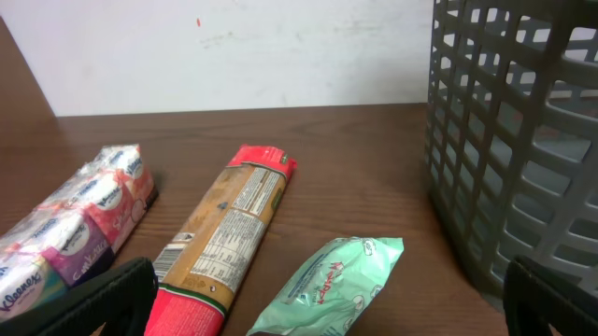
What's the depth to the tissue multipack @ (76, 224) in m?

0.269

How far into the scene is the mint-green packet @ (337, 279), counting from the camera in m?

0.227

How far does point (459, 69) lie from the point of view of this shot in m?

0.237

How much farther from the camera is point (348, 138) than the long red-and-tan pasta pack @ (229, 232) in m?

0.203

camera to point (56, 34) distance pls
Report lengths in m.

0.551

